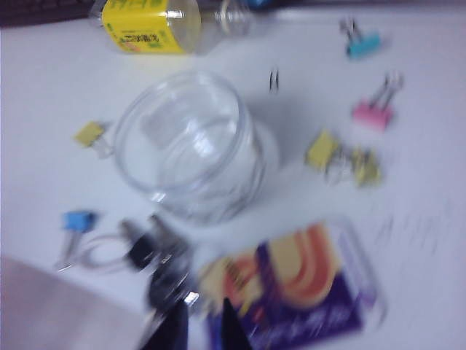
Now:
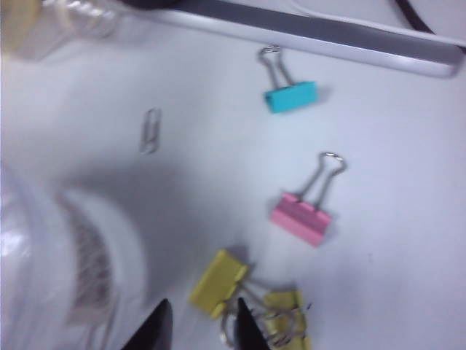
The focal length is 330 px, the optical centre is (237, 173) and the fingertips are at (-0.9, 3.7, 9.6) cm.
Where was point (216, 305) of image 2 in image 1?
[322, 160]
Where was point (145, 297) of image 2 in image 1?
[279, 165]
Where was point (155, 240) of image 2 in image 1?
[282, 135]
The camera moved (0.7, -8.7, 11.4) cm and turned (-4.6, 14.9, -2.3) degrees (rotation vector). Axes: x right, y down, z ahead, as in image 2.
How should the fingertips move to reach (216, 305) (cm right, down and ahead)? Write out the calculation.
In image 1: (322, 160)
Lens distortion: small
With the camera's turn undone = (322, 160) rotated by (4.6, -14.9, 2.3) degrees = (236, 136)
Shift in y = 136 − 305 = -169 px
Pixels from centre = 136 − 173 = -37 px
Depth = (focal length × move down − pixels from centre × move ahead) / shift = (330 × (-8.7) − (-37) × 11.4) / (-169) = (-2871 − (-421.8)) / (-169) = -2449.2 / (-169) = 14.5 cm
Right of the camera = (x − centre x) × depth / focal length = (216 − 237) × 14.5 / 330 = -0.9 cm
Down from the camera = (y − centre y) × depth / focal length = (305 − 173) × 14.5 / 330 = 5.8 cm
Offset = (right, down, depth) − fingertips = (-0.9, 5.8, 14.5) − (-0.9, 3.7, 9.6) = (0.0, 2.1, 4.9) cm
Between the fingers? no
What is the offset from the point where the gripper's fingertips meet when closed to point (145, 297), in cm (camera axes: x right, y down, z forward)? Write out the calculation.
In image 1: (279, 165)
Lens distortion: small
With the camera's turn undone = (279, 165) rotated by (4.6, -14.9, 2.3) degrees = (193, 138)
Shift in y = 138 − 297 = -159 px
Pixels from centre = 138 − 173 = -35 px
Depth = (focal length × move down − pixels from centre × move ahead) / shift = (330 × (-8.7) − (-35) × 11.4) / (-159) = (-2871 − (-399)) / (-159) = -2472 / (-159) = 15.5 cm
Right of the camera = (x − centre x) × depth / focal length = (145 − 237) × 15.5 / 330 = -4.3 cm
Down from the camera = (y − centre y) × depth / focal length = (297 − 173) × 15.5 / 330 = 5.8 cm
Offset = (right, down, depth) − fingertips = (-4.3, 5.8, 15.5) − (-0.9, 3.7, 9.6) = (-3.4, 2.1, 5.9) cm
Between the fingers? no
